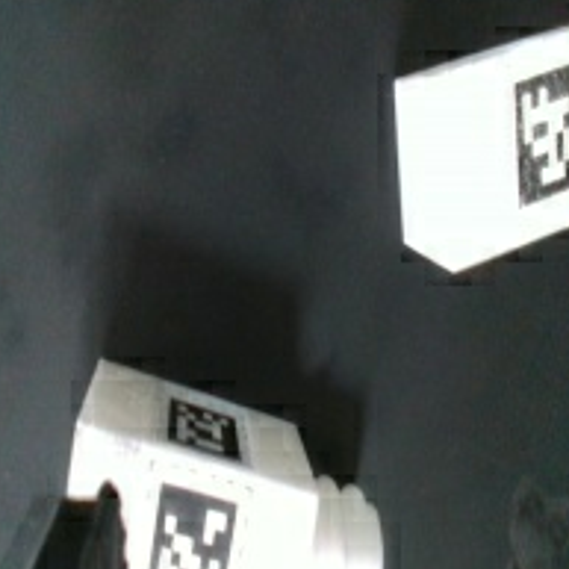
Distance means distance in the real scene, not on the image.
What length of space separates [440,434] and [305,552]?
0.214 feet

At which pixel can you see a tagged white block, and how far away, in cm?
[514, 157], 13.1 cm

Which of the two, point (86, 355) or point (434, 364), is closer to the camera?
point (86, 355)

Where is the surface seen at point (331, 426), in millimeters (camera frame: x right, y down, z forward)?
(16, 27, 158)

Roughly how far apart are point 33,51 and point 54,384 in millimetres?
53

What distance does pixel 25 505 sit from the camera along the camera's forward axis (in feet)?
0.459

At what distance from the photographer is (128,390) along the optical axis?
0.132 meters

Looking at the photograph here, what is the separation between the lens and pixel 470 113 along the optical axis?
5.03 inches

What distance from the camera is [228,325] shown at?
14.7 centimetres

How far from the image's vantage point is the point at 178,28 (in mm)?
135

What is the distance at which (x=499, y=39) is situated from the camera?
0.156 meters

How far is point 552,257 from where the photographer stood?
16.9cm

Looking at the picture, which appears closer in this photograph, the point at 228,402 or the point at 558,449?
the point at 228,402

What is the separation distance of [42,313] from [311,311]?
0.080 m

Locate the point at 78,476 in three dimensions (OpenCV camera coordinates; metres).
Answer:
(-0.049, 0.026, 0.113)

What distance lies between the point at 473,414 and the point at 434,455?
0.054ft

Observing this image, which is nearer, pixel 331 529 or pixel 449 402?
pixel 331 529

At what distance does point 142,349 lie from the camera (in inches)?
5.60
